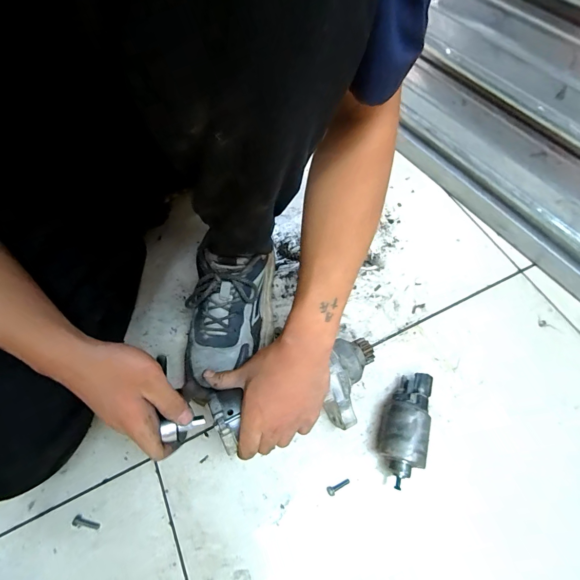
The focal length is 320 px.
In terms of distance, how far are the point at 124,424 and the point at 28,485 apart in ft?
0.41

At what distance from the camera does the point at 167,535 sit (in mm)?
350

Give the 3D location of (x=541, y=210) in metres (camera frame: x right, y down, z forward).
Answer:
(0.388, -0.123, 0.491)

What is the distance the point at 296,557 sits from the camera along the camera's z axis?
344 mm

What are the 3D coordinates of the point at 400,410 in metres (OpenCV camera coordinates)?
(0.130, 0.142, 0.375)

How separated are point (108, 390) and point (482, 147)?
0.62 m

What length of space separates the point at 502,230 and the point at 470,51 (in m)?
0.28

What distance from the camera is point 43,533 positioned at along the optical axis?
0.35m

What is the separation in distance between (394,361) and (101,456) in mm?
394

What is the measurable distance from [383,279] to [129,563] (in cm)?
47.5

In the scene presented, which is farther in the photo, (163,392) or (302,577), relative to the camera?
(302,577)

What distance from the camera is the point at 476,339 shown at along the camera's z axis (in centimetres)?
46.6

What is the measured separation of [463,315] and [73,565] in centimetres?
57.2

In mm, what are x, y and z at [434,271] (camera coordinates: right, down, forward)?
(236, -30, 518)

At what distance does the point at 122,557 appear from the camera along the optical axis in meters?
0.34

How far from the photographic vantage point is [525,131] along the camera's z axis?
45.8cm

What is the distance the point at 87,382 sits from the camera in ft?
0.86

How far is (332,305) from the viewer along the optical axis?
0.31 m

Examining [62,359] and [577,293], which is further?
[577,293]

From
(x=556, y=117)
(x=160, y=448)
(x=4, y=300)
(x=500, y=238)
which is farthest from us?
(x=500, y=238)

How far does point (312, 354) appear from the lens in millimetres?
307

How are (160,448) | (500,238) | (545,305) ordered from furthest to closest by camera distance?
(500,238) → (545,305) → (160,448)

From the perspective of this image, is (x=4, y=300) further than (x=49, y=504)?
No
